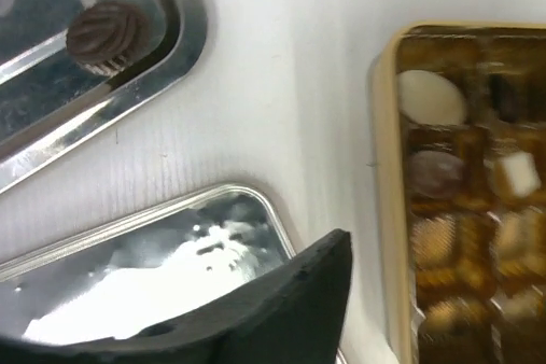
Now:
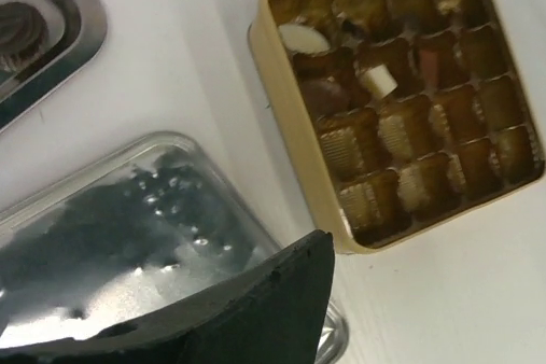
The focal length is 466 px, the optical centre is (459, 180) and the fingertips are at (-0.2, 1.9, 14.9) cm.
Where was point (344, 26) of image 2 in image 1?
[489, 88]
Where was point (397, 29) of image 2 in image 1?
out of view
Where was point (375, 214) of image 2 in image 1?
[454, 352]
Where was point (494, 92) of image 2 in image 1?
out of view
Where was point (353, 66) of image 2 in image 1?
[484, 149]
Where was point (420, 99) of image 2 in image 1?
out of view
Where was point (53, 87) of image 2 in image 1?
[132, 106]
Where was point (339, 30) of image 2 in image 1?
[481, 94]
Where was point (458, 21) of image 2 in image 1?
out of view
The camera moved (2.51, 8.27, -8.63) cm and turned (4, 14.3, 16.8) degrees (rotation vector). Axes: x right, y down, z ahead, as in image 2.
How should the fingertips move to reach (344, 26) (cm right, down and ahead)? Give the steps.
Match in image 1: (489, 88)
Lens distortion: small
Without the rotation = (489, 88) rotated by (-4, -14.3, -16.8) degrees = (350, 132)
Shift in y = 132 - 26 = 106 px
Pixels from centre = 132 - 180 = -48 px
Depth = (focal length · move down - pixels from centre · move ahead) / shift = (466 · 8.27 - (-48) · (-8.63)) / 106 = (3853.82 - 414.24) / 106 = 3439.58 / 106 = 32.4 cm
Right of the camera = (x - centre x) · depth / focal length = (344 - 459) · 32.4 / 466 = -8.0 cm
Down from the camera = (y - centre y) · depth / focal length = (26 - 180) · 32.4 / 466 = -10.7 cm
From the fingertips = (right, down, depth) - fingertips = (-8.0, -10.7, 32.4) - (-0.2, 1.9, 14.9) = (-7.8, -12.6, 17.5) cm
Between the fingers? no
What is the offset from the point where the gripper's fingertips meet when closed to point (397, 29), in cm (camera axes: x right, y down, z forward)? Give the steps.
Match in image 1: out of view, so can't triangulate
Depth ≈ 34.2 cm
Right of the camera = (x - centre x) · depth / focal length = (397 - 459) · 34.2 / 466 = -4.6 cm
Down from the camera = (y - centre y) · depth / focal length = (29 - 180) · 34.2 / 466 = -11.1 cm
From the fingertips = (right, down, depth) - fingertips = (-4.6, -11.1, 34.2) - (-0.2, 1.9, 14.9) = (-4.4, -13.0, 19.3) cm
Between the fingers? no
